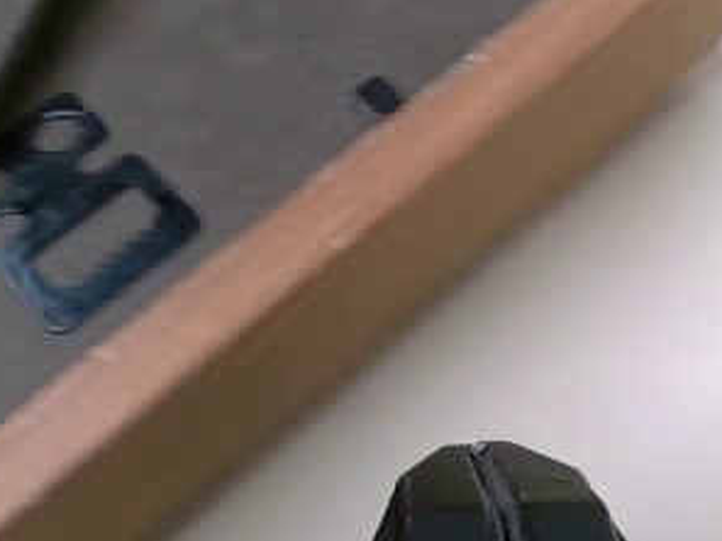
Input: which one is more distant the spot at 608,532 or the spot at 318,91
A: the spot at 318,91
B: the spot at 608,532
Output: A: the spot at 318,91
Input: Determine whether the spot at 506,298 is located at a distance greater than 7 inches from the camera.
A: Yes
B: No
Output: B: No
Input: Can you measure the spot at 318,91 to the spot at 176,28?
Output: 1.1 inches.
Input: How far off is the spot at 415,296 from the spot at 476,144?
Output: 0.8 inches.
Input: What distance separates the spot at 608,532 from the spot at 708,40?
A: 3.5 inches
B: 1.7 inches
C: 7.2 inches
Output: A: 3.5 inches
